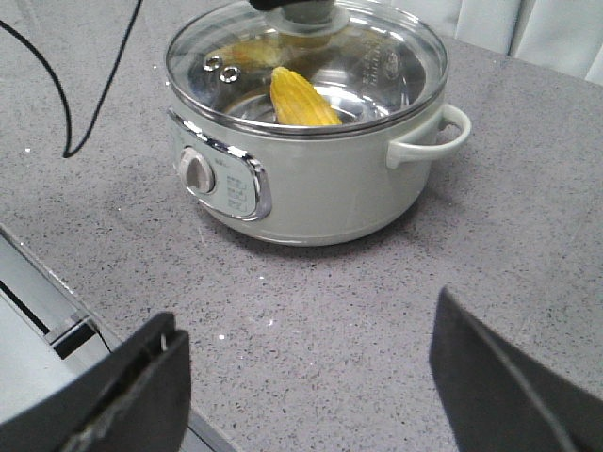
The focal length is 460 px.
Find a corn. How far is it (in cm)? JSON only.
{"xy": [300, 105], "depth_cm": 42.7}
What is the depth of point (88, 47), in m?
0.70
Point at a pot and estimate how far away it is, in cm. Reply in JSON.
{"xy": [302, 185], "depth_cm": 34.6}
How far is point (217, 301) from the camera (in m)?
0.39
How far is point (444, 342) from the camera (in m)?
0.11
